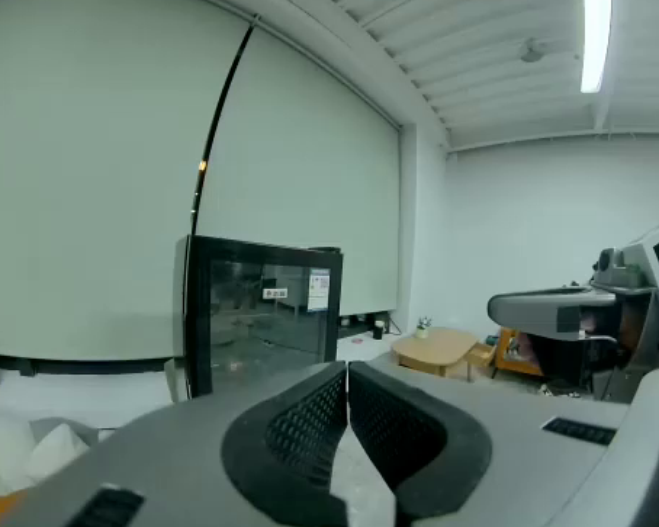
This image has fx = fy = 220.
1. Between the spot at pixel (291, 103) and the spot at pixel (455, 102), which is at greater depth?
spot at pixel (455, 102)
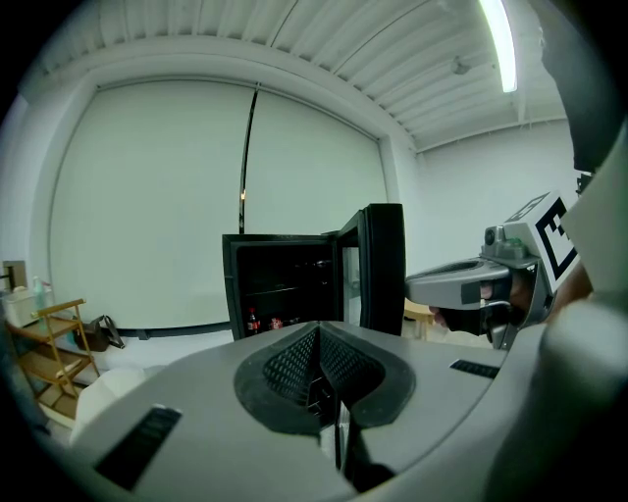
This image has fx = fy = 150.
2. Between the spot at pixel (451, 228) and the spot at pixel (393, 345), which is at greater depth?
spot at pixel (451, 228)
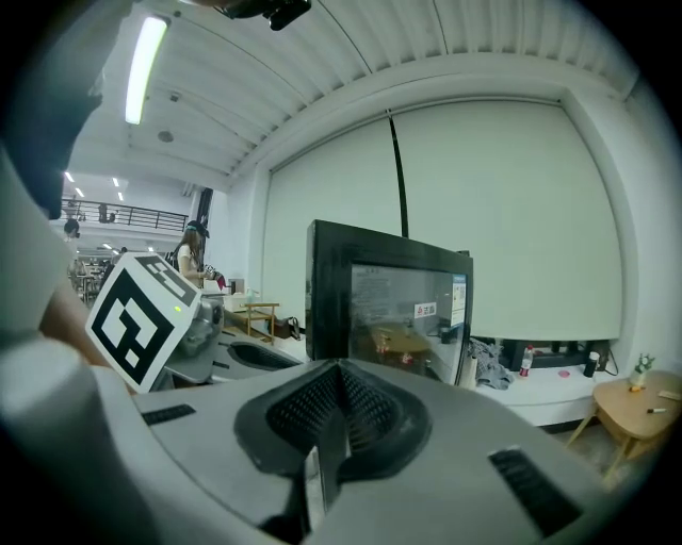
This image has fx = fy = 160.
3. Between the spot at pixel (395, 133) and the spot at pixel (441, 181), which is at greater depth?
spot at pixel (395, 133)
